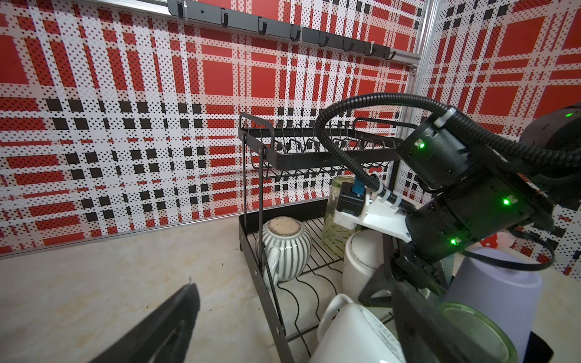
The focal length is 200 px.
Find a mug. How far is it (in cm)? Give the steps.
Pixel: (287, 238)
Edge pixels: (266, 253), (311, 244)
Span in the image = sqrt((311 - 266)**2 + (253 - 244)**2) = 46 px
Physical span ~ 7.8 cm
Distance from the camera = focal length * physical span / span in the image = 200 * 7.8 / 46 = 33.9 cm
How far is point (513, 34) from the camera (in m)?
0.520
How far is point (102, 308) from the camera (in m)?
0.315
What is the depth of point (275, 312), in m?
0.248
